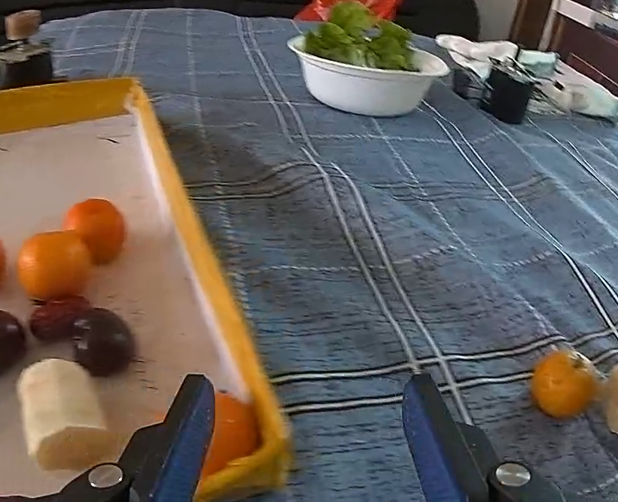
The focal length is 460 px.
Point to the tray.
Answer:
(162,159)

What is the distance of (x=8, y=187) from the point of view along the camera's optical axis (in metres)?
0.261

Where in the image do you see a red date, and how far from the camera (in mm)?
(56, 316), 179 mm

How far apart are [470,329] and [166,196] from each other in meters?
0.186

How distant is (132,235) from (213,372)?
102mm

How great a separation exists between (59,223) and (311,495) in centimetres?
20.3

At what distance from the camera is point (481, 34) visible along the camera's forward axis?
1.739 m

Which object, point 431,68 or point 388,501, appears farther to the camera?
point 431,68

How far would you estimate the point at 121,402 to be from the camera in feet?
0.561

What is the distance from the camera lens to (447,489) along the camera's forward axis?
75mm

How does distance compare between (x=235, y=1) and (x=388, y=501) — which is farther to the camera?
(x=235, y=1)

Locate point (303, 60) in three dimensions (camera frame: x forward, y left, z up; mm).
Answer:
(394, 5, 172)

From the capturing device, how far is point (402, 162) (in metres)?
0.358

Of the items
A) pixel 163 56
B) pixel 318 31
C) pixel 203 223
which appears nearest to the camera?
pixel 203 223

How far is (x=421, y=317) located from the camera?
23.6 centimetres

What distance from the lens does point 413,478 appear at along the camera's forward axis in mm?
165

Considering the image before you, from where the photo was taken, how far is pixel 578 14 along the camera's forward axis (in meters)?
1.115

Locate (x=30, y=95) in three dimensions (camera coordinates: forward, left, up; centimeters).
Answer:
(29.6, 21.3, 12.1)

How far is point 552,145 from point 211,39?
1.415 ft
